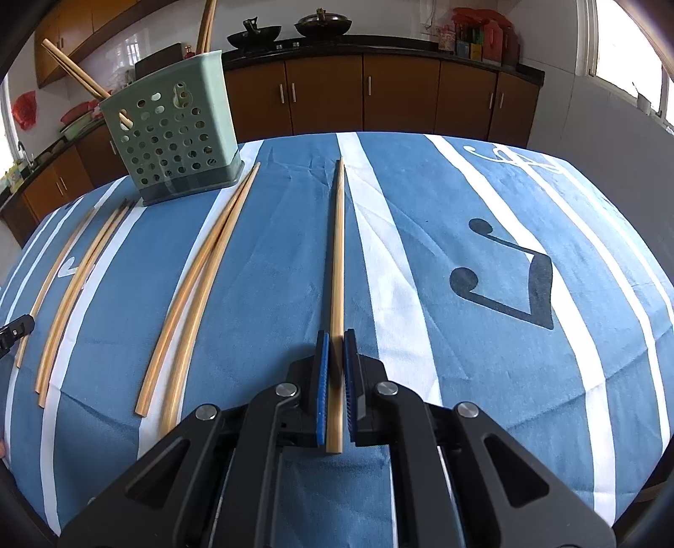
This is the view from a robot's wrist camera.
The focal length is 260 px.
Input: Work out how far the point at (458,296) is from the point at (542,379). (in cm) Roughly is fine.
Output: 8 cm
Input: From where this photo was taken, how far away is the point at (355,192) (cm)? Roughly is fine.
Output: 22 cm
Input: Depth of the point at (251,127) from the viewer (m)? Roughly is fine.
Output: 1.16 m
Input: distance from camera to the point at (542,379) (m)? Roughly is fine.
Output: 0.10 m
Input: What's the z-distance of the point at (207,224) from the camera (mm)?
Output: 202 mm
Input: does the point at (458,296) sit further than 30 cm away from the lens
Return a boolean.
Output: false
